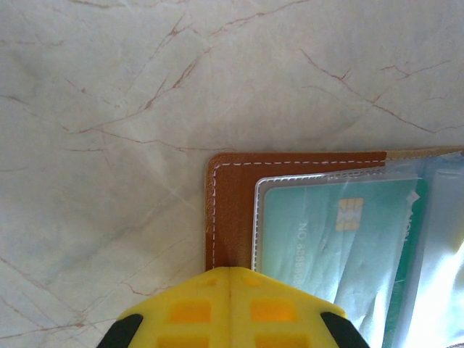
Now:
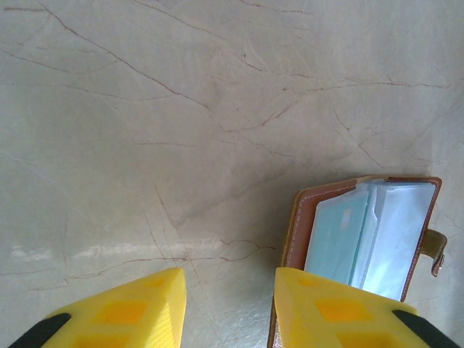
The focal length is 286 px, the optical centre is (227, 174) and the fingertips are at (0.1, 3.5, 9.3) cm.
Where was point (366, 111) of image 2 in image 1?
[377, 37]
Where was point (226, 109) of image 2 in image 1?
[59, 94]
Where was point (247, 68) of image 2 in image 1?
[74, 8]
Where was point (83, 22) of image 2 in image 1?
out of view
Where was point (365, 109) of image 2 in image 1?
[375, 34]
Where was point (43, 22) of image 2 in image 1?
out of view
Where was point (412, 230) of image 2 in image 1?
out of view
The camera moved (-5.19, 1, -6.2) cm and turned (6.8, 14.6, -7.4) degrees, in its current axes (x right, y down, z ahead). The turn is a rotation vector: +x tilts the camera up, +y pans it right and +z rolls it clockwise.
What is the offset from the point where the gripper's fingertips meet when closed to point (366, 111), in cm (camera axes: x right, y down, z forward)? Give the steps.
Same point in image 1: (377, 37)
Lens distortion: small
Corrected for the turn = (377, 37) rotated by (-6.8, -14.6, 7.4) degrees = (301, 100)
Parallax in x = 301 - 366 = -65 px
Pixels from centre = 301 - 227 = 74 px
Depth = (focal length * move right - pixels from centre * move ahead) / parallax = (286 * (-5.19) - 74 * (-6.2)) / (-65) = (-1484.34 - (-458.8)) / (-65) = -1025.54 / (-65) = 15.8 cm
Right of the camera = (x - centre x) * depth / focal length = (366 - 227) * 15.8 / 286 = 7.7 cm
Down from the camera = (y - centre y) * depth / focal length = (111 - 174) * 15.8 / 286 = -3.5 cm
From the fingertips = (right, down, depth) - fingertips = (7.7, -3.5, 15.8) - (0.1, 3.5, 9.3) = (7.6, -7.0, 6.5) cm
Between the fingers? no
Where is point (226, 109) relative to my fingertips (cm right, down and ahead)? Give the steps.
Same point in image 1: (59, 94)
Lens distortion: small
Corrected for the turn = (59, 94) rotated by (-6.8, -14.6, 7.4) degrees = (-37, 88)
Parallax in x = -37 - 226 = -263 px
Pixels from centre = -37 - 227 = -264 px
Depth = (focal length * move right - pixels from centre * move ahead) / parallax = (286 * (-5.19) - (-264) * (-6.2)) / (-263) = (-1484.34 - 1636.8) / (-263) = -3121.14 / (-263) = 11.9 cm
Right of the camera = (x - centre x) * depth / focal length = (226 - 227) * 11.9 / 286 = 0.0 cm
Down from the camera = (y - centre y) * depth / focal length = (109 - 174) * 11.9 / 286 = -2.7 cm
From the fingertips = (right, down, depth) - fingertips = (0.0, -2.7, 11.9) - (0.1, 3.5, 9.3) = (-0.1, -6.2, 2.6) cm
Between the fingers? no
